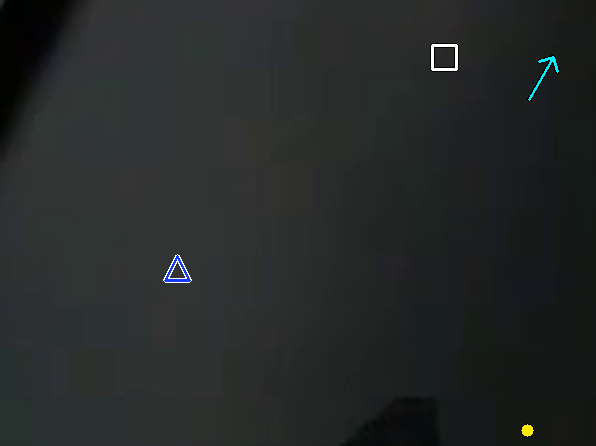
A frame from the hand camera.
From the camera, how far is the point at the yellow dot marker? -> 9.4 in
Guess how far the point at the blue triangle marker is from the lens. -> 13.6 in
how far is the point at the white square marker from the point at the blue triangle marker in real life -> 4.7 in
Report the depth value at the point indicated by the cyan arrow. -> 11.8 in
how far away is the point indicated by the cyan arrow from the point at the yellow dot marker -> 4.9 in
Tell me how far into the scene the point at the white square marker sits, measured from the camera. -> 12.9 in
